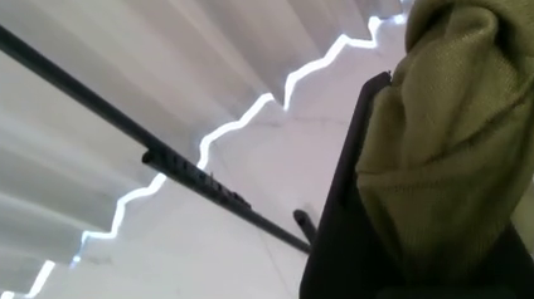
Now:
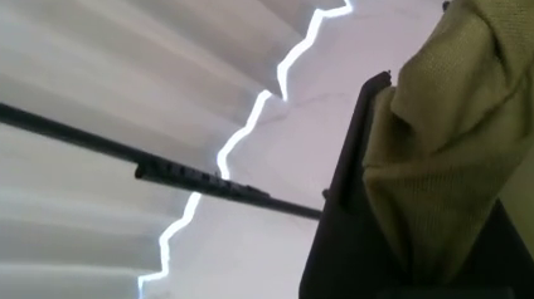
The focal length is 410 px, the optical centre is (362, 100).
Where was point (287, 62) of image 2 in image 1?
[299, 74]
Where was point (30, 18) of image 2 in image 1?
out of view
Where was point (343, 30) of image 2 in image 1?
[361, 62]
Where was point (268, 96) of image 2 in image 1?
[270, 99]
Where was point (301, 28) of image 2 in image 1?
[323, 47]
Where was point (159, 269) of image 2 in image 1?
[108, 230]
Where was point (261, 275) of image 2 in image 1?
[207, 270]
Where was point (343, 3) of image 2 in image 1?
[369, 37]
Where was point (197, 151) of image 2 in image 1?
[185, 129]
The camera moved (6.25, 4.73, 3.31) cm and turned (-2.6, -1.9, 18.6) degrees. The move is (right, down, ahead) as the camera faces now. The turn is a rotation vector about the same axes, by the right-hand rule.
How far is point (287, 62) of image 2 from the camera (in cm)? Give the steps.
In image 1: (299, 74)
Lens distortion: small
Corrected for the turn = (299, 74) rotated by (2.6, 1.9, -18.6) degrees = (304, 75)
Shift in x = 304 - 287 = 17 px
Pixels from centre = 304 - 362 = -58 px
Depth = (focal length × move right - pixels from centre × move ahead) / shift = (410 × 6.25 - (-58) × 3.31) / 17 = (2562.5 - (-191.98)) / 17 = 2754.48 / 17 = 162.0 cm
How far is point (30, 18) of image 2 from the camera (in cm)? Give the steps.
In image 1: out of view, so can't triangulate
Depth by eye ≈ 96.9 cm
